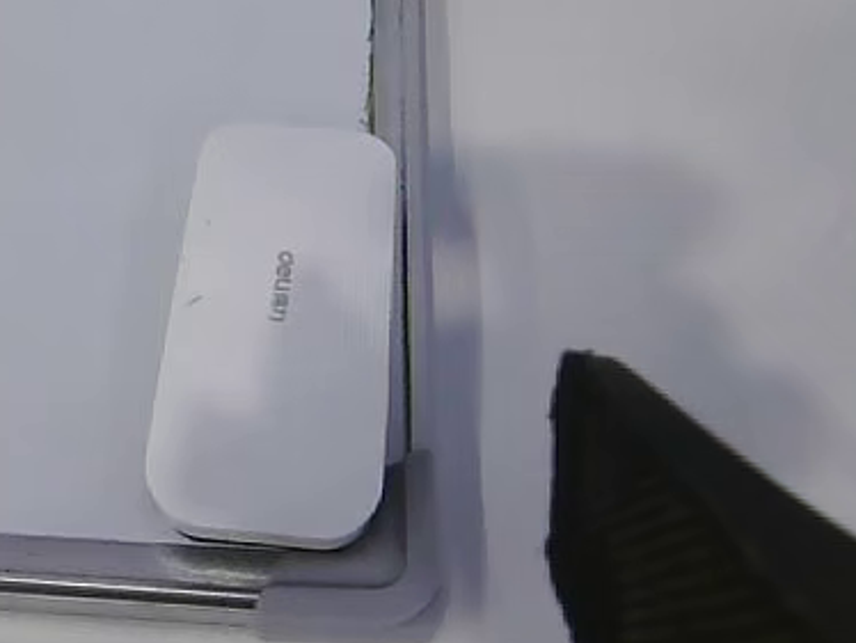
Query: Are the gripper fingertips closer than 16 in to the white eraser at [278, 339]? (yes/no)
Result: yes
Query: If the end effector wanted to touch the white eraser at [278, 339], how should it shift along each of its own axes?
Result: right: 0.3 in / down: 3.5 in / forward: 6.3 in
